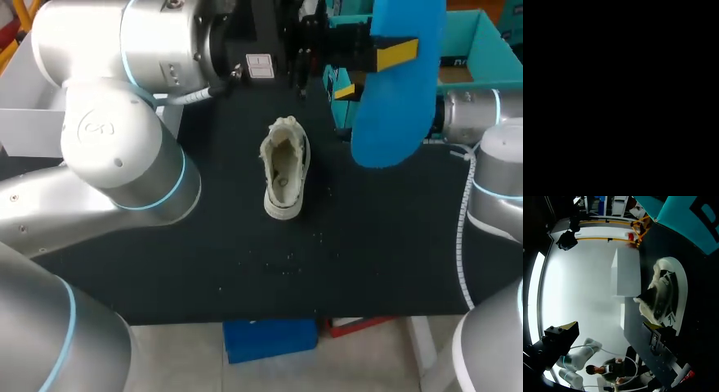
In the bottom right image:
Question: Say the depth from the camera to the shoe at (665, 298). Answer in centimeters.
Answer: Close to 18.4 cm.

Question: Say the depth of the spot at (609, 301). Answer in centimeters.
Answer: Close to 165.5 cm.

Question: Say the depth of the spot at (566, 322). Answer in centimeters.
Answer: Close to 141.9 cm.

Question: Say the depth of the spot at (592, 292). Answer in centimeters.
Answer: Close to 161.0 cm.

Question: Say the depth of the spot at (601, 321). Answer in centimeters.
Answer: Close to 157.0 cm.

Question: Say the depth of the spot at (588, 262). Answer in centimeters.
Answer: Close to 167.3 cm.

